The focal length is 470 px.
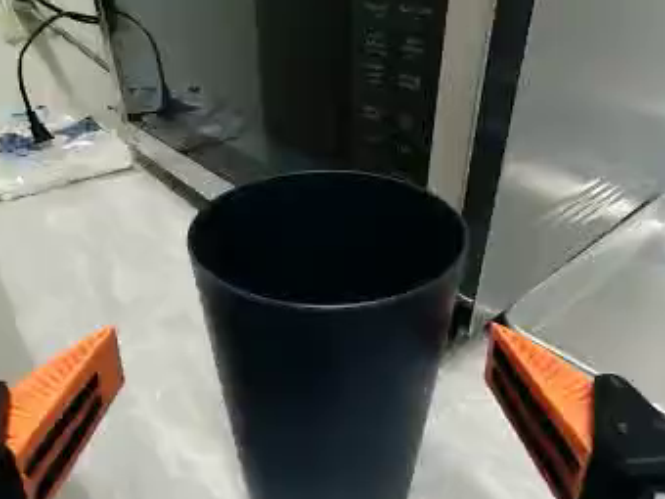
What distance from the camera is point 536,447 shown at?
0.494 ft

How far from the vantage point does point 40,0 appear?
598 millimetres

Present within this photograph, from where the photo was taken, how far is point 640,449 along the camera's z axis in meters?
0.113

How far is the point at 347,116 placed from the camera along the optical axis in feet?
0.887

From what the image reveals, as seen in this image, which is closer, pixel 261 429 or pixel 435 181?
pixel 261 429

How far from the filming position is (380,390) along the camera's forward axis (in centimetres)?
13.7

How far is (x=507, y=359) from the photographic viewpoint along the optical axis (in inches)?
6.68

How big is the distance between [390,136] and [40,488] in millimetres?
210

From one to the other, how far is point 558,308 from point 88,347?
1.093 ft

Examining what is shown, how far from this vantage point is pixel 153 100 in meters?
0.486

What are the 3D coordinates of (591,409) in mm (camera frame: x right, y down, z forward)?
(70, 43, 133)

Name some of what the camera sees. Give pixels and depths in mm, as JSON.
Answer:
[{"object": "plastic packet", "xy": [53, 155], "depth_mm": 578}, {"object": "dark cup", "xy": [331, 392], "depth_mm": 133}]

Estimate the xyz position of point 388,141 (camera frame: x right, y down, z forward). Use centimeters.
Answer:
(3.0, -5.8, 25.4)

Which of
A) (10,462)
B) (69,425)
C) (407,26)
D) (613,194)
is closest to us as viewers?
(10,462)

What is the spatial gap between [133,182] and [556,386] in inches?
22.00

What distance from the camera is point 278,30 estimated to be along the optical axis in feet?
0.937

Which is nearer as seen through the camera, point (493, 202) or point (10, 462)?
point (10, 462)

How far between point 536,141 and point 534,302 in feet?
0.464
